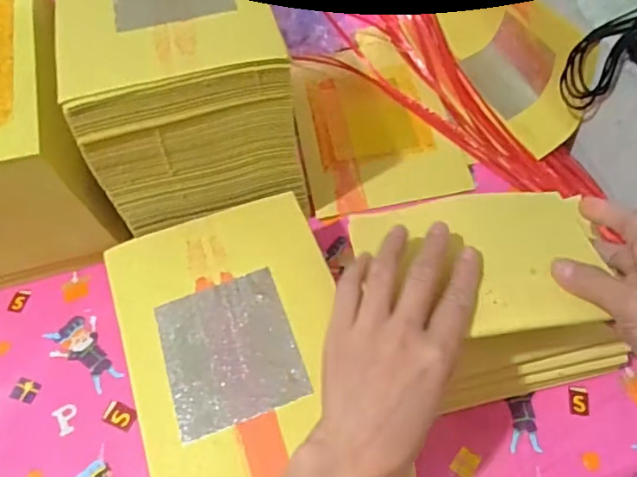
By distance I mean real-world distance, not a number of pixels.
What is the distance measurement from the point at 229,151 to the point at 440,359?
25.2 centimetres

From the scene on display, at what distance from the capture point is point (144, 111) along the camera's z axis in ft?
1.32

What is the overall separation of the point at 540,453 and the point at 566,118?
322 mm

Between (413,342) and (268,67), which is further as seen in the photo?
(268,67)

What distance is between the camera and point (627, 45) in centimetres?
44.2

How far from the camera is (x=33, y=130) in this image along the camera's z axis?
1.403 ft

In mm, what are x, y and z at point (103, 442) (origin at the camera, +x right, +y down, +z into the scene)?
(-172, 165, 460)

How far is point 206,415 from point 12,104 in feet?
0.92

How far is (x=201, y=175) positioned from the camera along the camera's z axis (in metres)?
0.47

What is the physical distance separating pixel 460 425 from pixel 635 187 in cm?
26.2

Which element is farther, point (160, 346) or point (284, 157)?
point (284, 157)

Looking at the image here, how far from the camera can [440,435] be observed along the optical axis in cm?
43.4

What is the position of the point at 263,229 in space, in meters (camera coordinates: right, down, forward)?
(-0.044, -0.007, 0.453)

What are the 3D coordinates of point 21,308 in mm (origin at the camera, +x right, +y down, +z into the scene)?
(-269, 64, 525)

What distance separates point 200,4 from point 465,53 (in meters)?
0.34

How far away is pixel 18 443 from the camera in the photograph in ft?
1.52

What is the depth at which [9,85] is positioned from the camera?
0.45 m

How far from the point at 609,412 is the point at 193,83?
0.41 m

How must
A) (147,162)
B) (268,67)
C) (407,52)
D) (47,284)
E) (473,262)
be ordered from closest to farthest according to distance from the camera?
(473,262)
(268,67)
(147,162)
(47,284)
(407,52)

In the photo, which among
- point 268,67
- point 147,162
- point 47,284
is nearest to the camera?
point 268,67

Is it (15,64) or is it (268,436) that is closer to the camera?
(268,436)

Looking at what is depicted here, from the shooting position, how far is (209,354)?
404 mm

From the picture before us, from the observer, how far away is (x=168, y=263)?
0.44 metres
